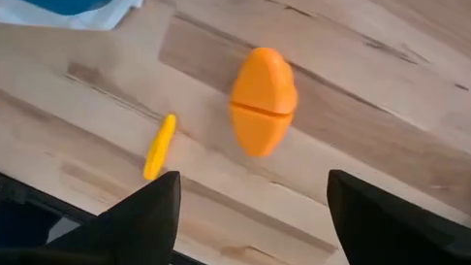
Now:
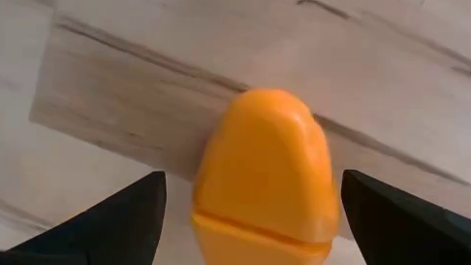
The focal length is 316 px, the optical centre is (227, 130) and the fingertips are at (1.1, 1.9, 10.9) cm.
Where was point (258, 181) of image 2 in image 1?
[258, 86]
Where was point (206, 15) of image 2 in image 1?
[242, 13]
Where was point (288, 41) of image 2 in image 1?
[280, 27]
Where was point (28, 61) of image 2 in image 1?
[160, 31]
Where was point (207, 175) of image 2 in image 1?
[237, 84]
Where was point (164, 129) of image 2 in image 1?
[219, 66]
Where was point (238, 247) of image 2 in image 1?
[248, 121]
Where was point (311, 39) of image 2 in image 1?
[291, 26]
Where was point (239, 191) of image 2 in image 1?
[250, 91]
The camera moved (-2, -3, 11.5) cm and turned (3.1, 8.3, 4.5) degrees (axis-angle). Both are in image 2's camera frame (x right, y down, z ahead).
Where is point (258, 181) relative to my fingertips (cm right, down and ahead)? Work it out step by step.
Match in image 1: (258, 86)
Lens distortion: small
Corrected for the turn = (258, 86) rotated by (-3.1, -8.3, -4.5) degrees = (209, 103)
Disparity in y = 103 − 181 = -78 px
Pixels from centre = 103 − 130 = -27 px
Depth = (focal length × move down − pixels from centre × move ahead) / disparity = (316 × (-3) − (-27) × 11.5) / (-78) = (-948 − (-310.5)) / (-78) = -637.5 / (-78) = 8.2 cm
Right of the camera = (x − centre x) × depth / focal length = (258 − 227) × 8.2 / 316 = 0.8 cm
Down from the camera = (y − centre y) × depth / focal length = (181 − 130) × 8.2 / 316 = 1.3 cm
From the fingertips = (right, down, depth) − fingertips = (0.8, 1.3, 8.2) − (1.1, 1.9, 10.9) = (-0.3, -0.6, -2.7) cm
If I closed now, would that point be between the fingertips? maybe
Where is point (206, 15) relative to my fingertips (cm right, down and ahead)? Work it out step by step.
Match in image 1: (242, 13)
Lens distortion: small, but there's too little parallax to triangulate reliably
Estimated depth ≈ 9.7 cm
Right of the camera = (x − centre x) × depth / focal length = (206 − 227) × 9.7 / 316 = -0.6 cm
Down from the camera = (y − centre y) × depth / focal length = (15 − 130) × 9.7 / 316 = -3.5 cm
From the fingertips = (right, down, depth) − fingertips = (-0.6, -3.5, 9.7) − (1.1, 1.9, 10.9) = (-1.7, -5.4, -1.2) cm
If I closed now, would that point be between the fingertips? no
